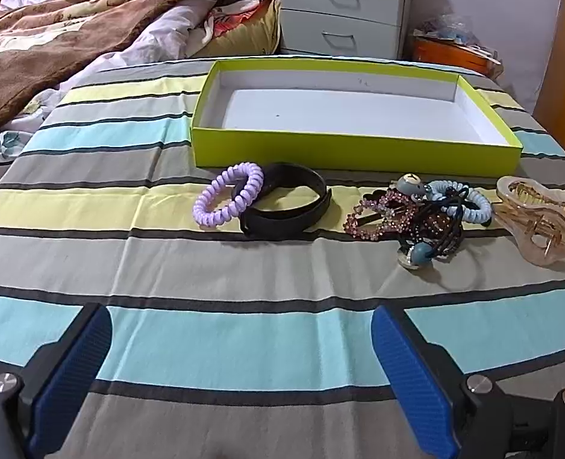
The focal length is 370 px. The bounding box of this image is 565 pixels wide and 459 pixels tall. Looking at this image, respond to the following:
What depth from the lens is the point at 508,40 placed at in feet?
3.802

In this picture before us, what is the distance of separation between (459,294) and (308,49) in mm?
1089

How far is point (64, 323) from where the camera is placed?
0.177 meters

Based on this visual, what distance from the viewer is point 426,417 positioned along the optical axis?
0.256 feet

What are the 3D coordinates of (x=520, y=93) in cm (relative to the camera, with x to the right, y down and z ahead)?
(104.3, -55.0, 127.4)

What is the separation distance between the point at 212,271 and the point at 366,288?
0.293 ft

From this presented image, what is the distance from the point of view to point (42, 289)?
7.51 inches

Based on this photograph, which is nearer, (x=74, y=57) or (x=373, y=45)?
(x=74, y=57)

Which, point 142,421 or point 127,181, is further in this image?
point 127,181

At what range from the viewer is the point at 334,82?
0.377 metres

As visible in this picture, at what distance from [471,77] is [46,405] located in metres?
0.575

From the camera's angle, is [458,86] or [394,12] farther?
[394,12]

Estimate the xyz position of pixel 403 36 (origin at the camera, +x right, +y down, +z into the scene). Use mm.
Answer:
(442, -658, 1119)

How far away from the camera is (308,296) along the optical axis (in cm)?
20.3

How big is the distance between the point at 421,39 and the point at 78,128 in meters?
1.256

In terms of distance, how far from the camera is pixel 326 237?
23.3 centimetres

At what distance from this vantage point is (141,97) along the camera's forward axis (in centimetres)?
36.9
